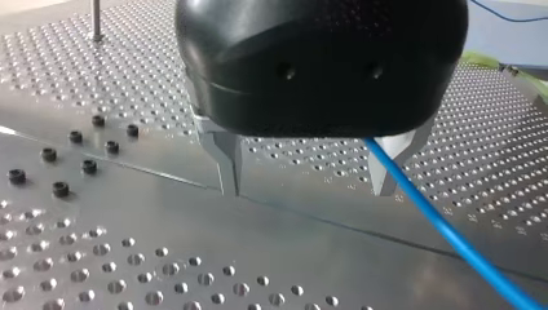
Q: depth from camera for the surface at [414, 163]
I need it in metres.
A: 0.381 m
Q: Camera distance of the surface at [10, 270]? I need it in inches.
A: 7.7 in
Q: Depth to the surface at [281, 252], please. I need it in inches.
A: 9.6 in
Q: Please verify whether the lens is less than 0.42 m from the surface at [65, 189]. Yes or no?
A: yes
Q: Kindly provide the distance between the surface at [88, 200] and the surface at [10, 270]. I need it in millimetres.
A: 63 mm
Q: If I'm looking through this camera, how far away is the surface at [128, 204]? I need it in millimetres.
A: 253 mm
